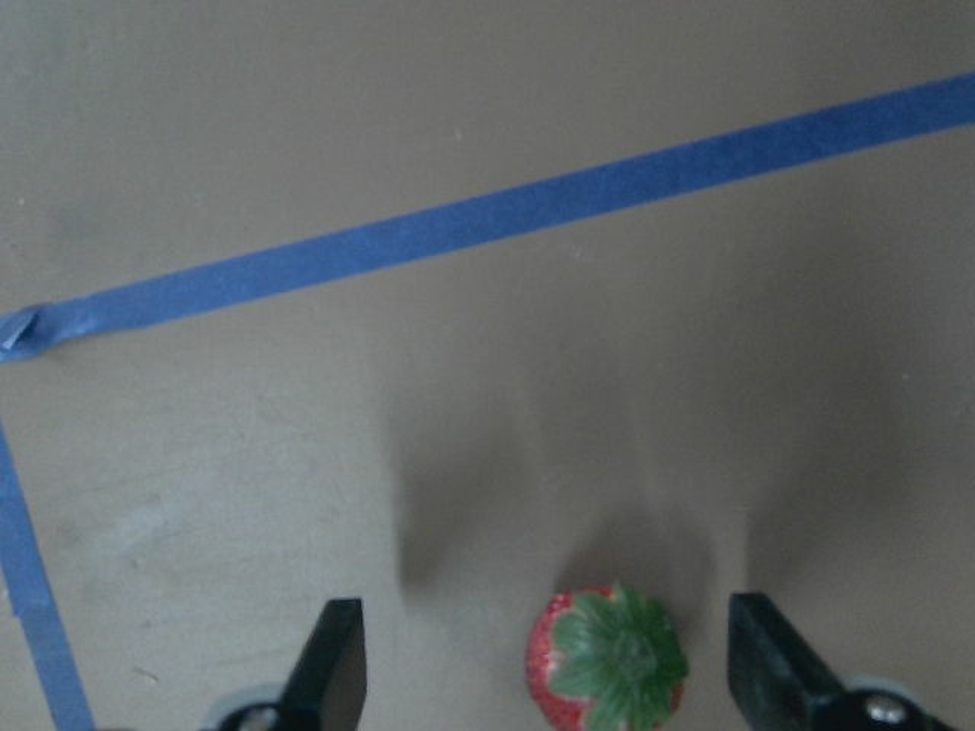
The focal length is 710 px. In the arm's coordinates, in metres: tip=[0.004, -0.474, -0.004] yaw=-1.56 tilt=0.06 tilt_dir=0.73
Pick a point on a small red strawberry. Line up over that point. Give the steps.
Small red strawberry: pixel (604, 661)
Going straight down, the gripper lands at: (543, 622)
Error right in the picture ~ 0.011 m
Error up in the picture ~ 0.003 m
Picture right, in the arm's axes = (cos(yaw), sin(yaw)) = (cos(-1.56), sin(-1.56)) = (0.011, -1.000)
Picture up, in the arm's axes = (-sin(yaw), cos(yaw)) = (1.000, 0.011)
Move = error right * picture right + error up * picture up = 0.011 * (0.011, -1.000) + 0.003 * (1.000, 0.011) = (0.003, -0.011) m
Goal = tip + move = (0.004, -0.474) + (0.003, -0.011) = (0.007, -0.485) m
Distance to move = sqrt(0.003**2 + (-0.011)**2) = 0.011 m
Lined up before the move (within 0.02 m)? 0.011 < 0.02, so yes
